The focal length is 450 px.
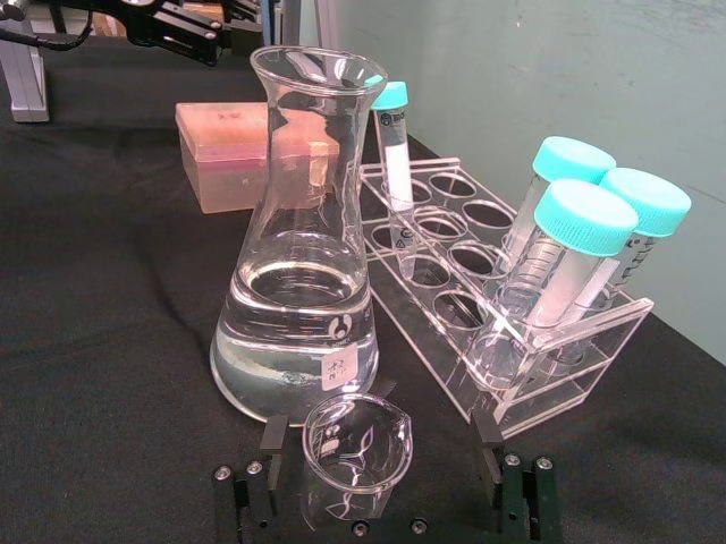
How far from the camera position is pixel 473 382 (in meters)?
0.231

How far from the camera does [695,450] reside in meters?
0.233

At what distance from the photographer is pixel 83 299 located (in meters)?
0.247

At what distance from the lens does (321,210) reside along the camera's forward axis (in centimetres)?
16.5

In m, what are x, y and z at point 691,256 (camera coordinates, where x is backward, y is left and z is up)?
(-0.615, -0.459, 0.023)

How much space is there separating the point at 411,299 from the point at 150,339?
0.150 meters

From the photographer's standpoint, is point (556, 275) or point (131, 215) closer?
point (556, 275)

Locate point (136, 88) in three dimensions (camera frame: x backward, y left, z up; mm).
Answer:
(-492, 249, 205)

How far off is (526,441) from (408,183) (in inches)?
5.97

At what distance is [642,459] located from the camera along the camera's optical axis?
0.225 metres

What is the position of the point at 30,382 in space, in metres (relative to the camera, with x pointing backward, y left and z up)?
(-0.204, 0.153, -0.050)

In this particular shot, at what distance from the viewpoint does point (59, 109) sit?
0.424 meters

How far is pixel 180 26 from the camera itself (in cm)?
24.4

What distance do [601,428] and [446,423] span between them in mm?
87

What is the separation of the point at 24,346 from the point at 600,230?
0.262 meters

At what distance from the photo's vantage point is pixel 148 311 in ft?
0.814

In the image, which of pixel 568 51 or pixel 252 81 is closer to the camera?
pixel 252 81

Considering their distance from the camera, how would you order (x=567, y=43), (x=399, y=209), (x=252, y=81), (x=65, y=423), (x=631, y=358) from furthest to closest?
(x=567, y=43)
(x=252, y=81)
(x=631, y=358)
(x=399, y=209)
(x=65, y=423)

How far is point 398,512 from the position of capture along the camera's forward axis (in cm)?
18.7

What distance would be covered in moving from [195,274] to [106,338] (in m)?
0.064

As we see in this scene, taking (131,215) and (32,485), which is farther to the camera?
(131,215)

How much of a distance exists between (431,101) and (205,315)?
894 mm

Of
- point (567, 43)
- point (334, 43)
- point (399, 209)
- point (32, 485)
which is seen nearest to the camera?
point (32, 485)
